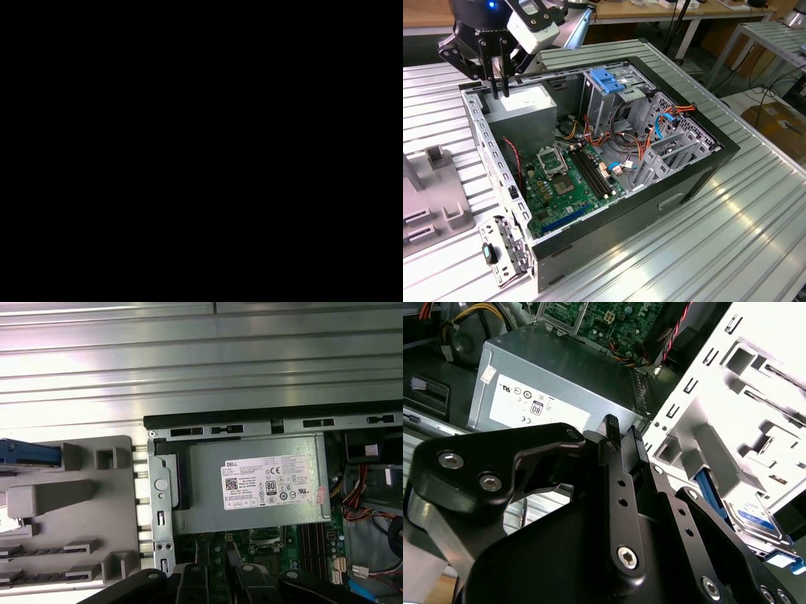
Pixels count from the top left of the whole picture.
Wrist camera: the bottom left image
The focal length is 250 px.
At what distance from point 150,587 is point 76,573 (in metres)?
0.303

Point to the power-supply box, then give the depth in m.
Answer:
(253, 516), 0.216 m

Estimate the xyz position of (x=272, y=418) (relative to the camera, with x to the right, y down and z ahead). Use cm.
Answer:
(6.0, -3.2, 20.9)

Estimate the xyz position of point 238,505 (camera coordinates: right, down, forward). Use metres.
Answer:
(0.032, 0.043, 0.216)

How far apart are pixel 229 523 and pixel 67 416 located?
0.301 meters

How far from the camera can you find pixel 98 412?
37.4 centimetres

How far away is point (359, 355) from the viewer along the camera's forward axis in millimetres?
387

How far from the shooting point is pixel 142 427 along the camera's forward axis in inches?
14.75

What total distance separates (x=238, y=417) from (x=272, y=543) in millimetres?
220

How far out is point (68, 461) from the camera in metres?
0.336

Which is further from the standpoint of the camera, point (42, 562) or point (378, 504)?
point (42, 562)

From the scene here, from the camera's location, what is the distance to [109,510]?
0.364 m

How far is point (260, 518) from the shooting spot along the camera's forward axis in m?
0.216

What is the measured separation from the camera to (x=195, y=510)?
21.4 centimetres

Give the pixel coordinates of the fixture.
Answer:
(75, 503)

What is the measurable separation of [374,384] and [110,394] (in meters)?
0.409

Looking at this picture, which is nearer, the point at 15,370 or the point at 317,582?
the point at 317,582

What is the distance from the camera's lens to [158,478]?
20.0 centimetres

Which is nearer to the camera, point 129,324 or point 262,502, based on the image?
point 262,502
